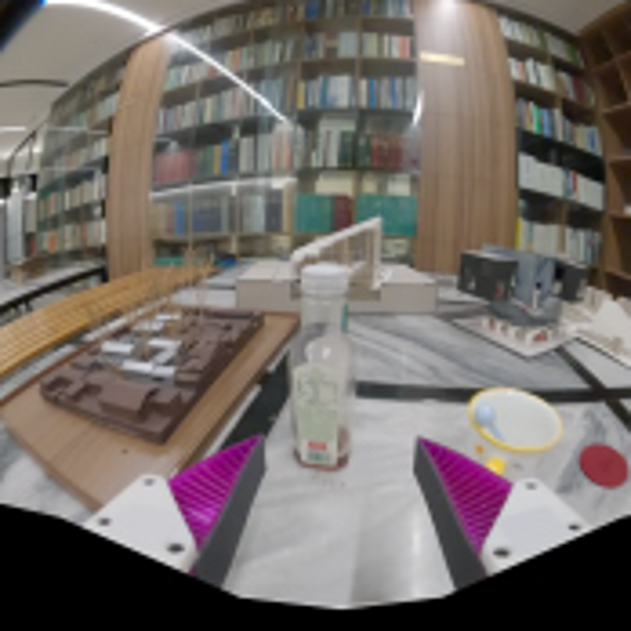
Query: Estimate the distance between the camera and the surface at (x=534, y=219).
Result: 2.10 m
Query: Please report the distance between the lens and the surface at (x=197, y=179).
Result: 2.34 m
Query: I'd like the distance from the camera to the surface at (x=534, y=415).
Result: 0.25 m
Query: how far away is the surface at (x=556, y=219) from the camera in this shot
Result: 1.93 m
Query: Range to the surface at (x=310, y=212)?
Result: 2.24 m
